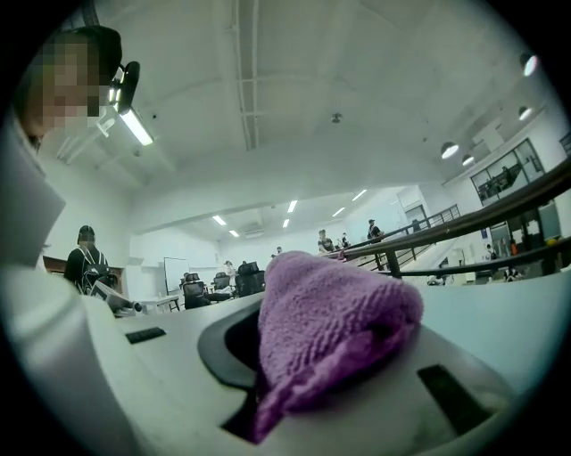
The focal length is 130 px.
Estimate the camera's range to the spot at pixel <265, 161>.
A) 2.6 m B) 1.4 m
Answer:
A) 2.6 m
For this image, determine the depth of the spot at pixel <282, 183>.
A) 1.1 m B) 1.7 m C) 0.7 m D) 2.6 m
Answer:
D) 2.6 m
Could you estimate how far the spot at pixel <291, 171> is from the camera?
A) 6.8 m B) 1.7 m C) 4.2 m D) 2.7 m
Answer:
D) 2.7 m
How far apart are the spot at pixel <186, 285> and the spot at pixel <282, 183> in real space, point to point?
A) 2.2 m B) 3.2 m
Answer:
B) 3.2 m
Which is at less depth: the spot at pixel <186, 285> or the spot at pixel <176, 223>?
A) the spot at pixel <186, 285> B) the spot at pixel <176, 223>
Answer:
B) the spot at pixel <176, 223>
What's the straight distance from the spot at pixel <265, 161> over to the spot at pixel <291, 171>?
A) 0.6 m B) 0.3 m C) 0.2 m
Answer:
A) 0.6 m
How far does the camera sit from the spot at pixel <351, 166>?
A) 2.9 m B) 1.5 m C) 0.8 m
Answer:
A) 2.9 m
